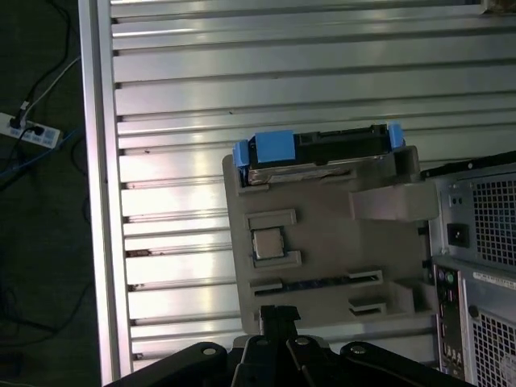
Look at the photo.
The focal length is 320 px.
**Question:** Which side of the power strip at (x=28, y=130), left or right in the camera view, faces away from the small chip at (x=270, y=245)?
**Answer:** Left.

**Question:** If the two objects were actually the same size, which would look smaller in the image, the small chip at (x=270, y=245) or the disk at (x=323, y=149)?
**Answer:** The small chip.

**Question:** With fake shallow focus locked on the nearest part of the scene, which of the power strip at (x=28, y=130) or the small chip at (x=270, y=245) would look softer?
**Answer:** The power strip.

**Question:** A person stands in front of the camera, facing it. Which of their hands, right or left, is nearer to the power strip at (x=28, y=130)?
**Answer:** Right.

